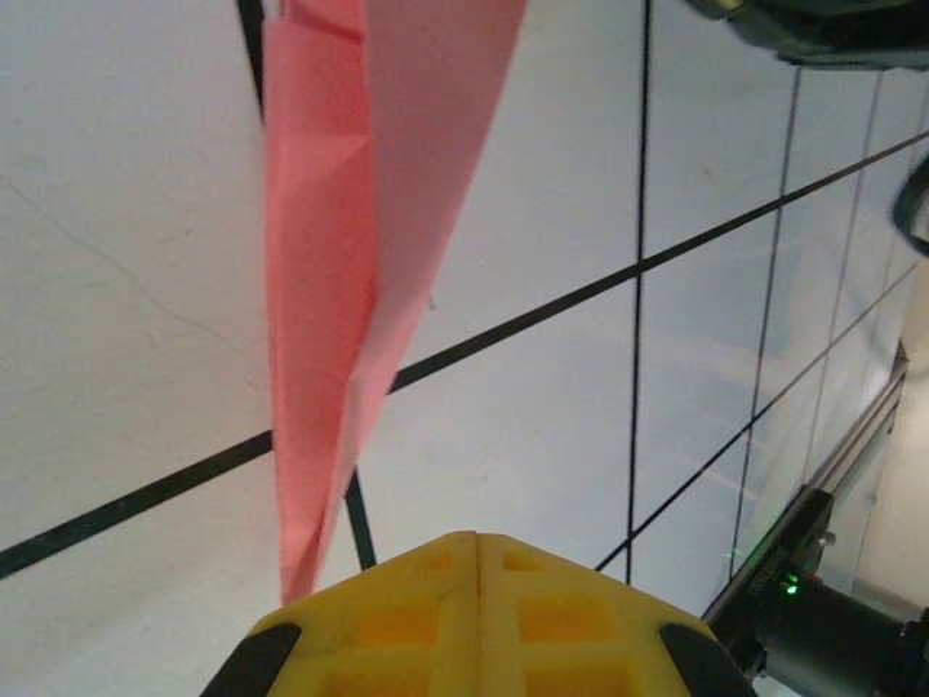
**The paper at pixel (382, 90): how far above or below the gripper axis, as the wrist camera sees it? No need to be exact.**
up: 7 centimetres

**how far is the paper in front of gripper along the direction its pointing
No need to be exact.**
approximately 3 centimetres

**Where's the paper relative to the claw, left or right?**
left

